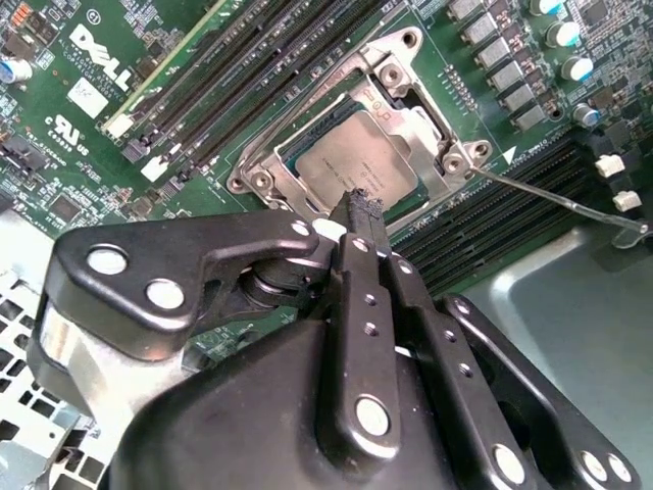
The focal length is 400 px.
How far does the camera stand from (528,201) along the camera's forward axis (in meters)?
0.19

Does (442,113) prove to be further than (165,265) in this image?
Yes

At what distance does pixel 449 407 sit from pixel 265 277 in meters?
0.06

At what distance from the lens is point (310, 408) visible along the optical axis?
0.07 metres

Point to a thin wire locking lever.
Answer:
(556, 200)

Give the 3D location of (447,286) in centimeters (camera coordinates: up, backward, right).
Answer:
(-2.3, -21.1, 6.4)

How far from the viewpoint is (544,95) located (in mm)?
162

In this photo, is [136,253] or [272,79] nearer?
[136,253]

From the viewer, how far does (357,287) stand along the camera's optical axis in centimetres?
9.6

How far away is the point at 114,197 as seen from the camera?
0.624 feet

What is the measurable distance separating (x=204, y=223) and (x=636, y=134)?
0.18 m

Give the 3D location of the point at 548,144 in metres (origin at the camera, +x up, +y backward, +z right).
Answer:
(0.043, -0.173, 0.096)

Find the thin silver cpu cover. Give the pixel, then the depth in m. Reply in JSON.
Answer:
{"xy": [428, 132], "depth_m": 0.156}

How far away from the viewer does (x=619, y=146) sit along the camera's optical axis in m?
0.17

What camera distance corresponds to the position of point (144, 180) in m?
0.18

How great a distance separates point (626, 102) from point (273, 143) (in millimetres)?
147

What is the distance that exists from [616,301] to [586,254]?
3.1 cm

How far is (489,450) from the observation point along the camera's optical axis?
0.07m
